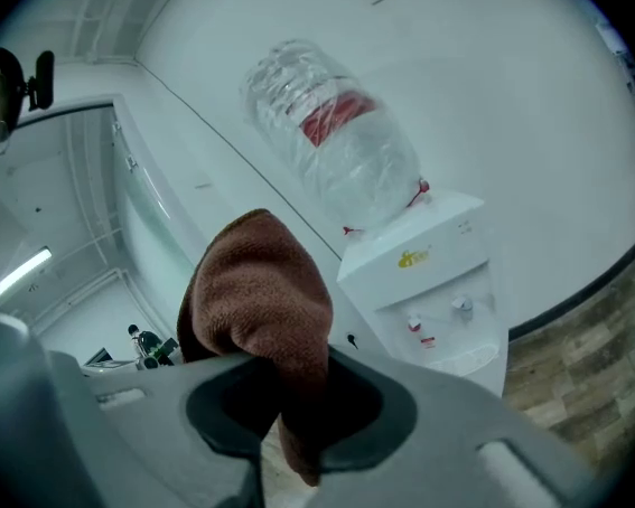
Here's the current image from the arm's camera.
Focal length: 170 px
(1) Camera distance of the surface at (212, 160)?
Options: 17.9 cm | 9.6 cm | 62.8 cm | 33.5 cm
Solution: 62.8 cm
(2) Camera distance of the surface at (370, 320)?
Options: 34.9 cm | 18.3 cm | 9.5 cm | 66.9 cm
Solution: 34.9 cm
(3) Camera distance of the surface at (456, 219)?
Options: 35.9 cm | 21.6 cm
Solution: 21.6 cm
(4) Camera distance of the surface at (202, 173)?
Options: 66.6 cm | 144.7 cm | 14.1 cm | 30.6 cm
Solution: 66.6 cm
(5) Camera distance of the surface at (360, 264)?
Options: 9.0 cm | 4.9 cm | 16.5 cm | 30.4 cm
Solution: 30.4 cm
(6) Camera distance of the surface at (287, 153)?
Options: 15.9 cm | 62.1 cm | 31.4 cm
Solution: 31.4 cm
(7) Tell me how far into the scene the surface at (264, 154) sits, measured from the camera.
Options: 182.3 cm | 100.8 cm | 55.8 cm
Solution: 55.8 cm
